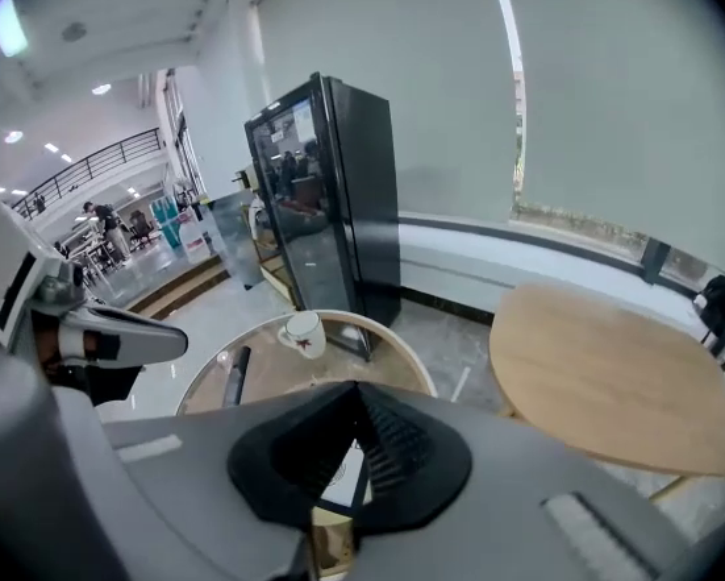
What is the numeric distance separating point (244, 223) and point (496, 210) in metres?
1.721

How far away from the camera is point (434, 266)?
99.5cm

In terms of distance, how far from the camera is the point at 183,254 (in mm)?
2278

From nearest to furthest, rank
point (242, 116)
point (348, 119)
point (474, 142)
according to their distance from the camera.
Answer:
point (348, 119) → point (474, 142) → point (242, 116)

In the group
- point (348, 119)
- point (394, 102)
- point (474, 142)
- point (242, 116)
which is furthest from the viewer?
point (242, 116)

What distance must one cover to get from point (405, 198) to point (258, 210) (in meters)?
0.861

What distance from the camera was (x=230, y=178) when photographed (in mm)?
1891

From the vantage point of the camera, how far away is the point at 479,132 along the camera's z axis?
0.666 meters

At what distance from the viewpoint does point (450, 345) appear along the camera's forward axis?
93.1 cm

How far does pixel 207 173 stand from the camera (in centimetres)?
230.3

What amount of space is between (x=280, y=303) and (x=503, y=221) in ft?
4.878

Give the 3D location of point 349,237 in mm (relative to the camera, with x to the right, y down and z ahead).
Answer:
(-39, -159, 584)

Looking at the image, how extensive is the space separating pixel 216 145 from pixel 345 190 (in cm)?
254.8

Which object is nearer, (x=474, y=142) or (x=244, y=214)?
(x=474, y=142)

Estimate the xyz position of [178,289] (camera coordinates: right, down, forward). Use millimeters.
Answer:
(-1989, 2, 1685)

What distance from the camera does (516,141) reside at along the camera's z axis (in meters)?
0.596

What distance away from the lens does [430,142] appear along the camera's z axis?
0.823m

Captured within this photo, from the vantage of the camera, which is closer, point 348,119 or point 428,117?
point 348,119

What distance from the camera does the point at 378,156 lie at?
60.6 cm

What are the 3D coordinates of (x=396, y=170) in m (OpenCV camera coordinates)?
(0.197, -0.679, 1.017)

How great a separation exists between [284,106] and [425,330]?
3.629ft

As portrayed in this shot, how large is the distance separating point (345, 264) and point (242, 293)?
1.414 meters

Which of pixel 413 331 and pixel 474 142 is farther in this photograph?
pixel 413 331
